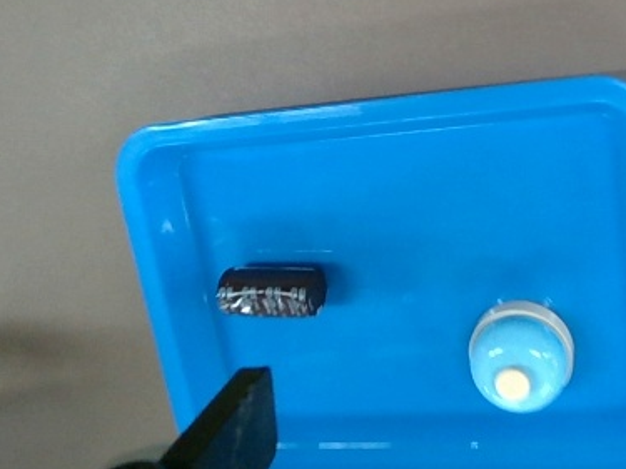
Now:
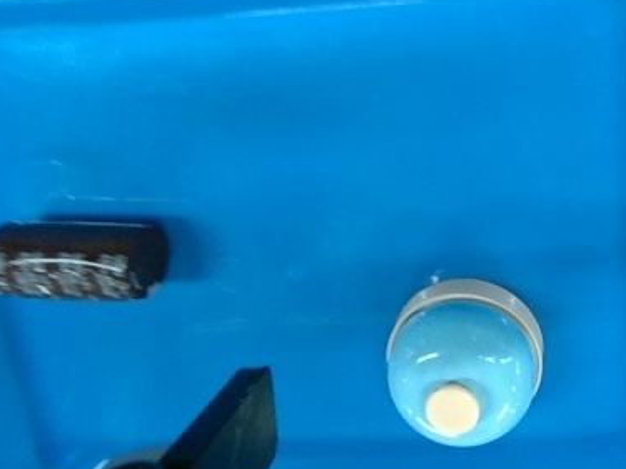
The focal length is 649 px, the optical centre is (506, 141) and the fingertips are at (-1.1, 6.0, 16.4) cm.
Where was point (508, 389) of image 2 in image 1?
[548, 373]
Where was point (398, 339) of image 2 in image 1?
[476, 341]
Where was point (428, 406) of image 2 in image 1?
[497, 384]
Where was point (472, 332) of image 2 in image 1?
[524, 336]
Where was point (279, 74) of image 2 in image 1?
[398, 173]
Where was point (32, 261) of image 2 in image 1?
[250, 292]
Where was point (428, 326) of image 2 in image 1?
[495, 332]
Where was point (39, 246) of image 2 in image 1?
[253, 282]
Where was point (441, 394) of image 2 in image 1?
[505, 376]
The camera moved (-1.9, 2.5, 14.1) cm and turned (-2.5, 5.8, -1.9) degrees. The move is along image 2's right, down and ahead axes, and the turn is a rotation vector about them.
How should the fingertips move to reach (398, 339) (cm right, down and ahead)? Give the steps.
Same point in image 1: (476, 341)
Lens distortion: small
With the camera's turn undone = (476, 341) rotated by (2.5, -5.8, 1.9) degrees = (404, 310)
Parallax in y = 310 - 339 = -29 px
Pixels from centre = 310 - 141 = 169 px
Depth = (focal length * move down - pixels from centre * move ahead) / parallax = (649 * 2.5 - 169 * 14.1) / (-29) = (1622.5 - 2382.9) / (-29) = -760.4 / (-29) = 26.2 cm
Right of the camera = (x - centre x) * depth / focal length = (398 - 506) * 26.2 / 649 = -4.4 cm
Down from the camera = (y - centre y) * depth / focal length = (339 - 141) * 26.2 / 649 = 8.0 cm
From the fingertips = (right, down, depth) - fingertips = (-4.4, 8.0, 26.2) - (-1.1, 6.0, 16.4) = (-3.3, 2.0, 9.8) cm
Would the fingertips close on that exact spot? no
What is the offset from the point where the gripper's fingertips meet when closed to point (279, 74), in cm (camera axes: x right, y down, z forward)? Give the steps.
Same point in image 1: (398, 173)
Lens distortion: small
With the camera's turn undone = (398, 173) rotated by (2.5, -5.8, 1.9) degrees = (329, 140)
Parallax in y = 140 - 74 = 66 px
Pixels from centre = 140 - 141 = -1 px
Depth = (focal length * move down - pixels from centre * move ahead) / parallax = (649 * 2.5 - (-1) * 14.1) / 66 = (1622.5 - (-14.1)) / 66 = 1636.6 / 66 = 24.8 cm
Right of the camera = (x - centre x) * depth / focal length = (279 - 506) * 24.8 / 649 = -8.7 cm
Down from the camera = (y - centre y) * depth / focal length = (74 - 141) * 24.8 / 649 = -2.6 cm
From the fingertips = (right, down, depth) - fingertips = (-8.7, -2.6, 24.8) - (-1.1, 6.0, 16.4) = (-7.6, -8.6, 8.4) cm
Would the fingertips close on that exact spot? no
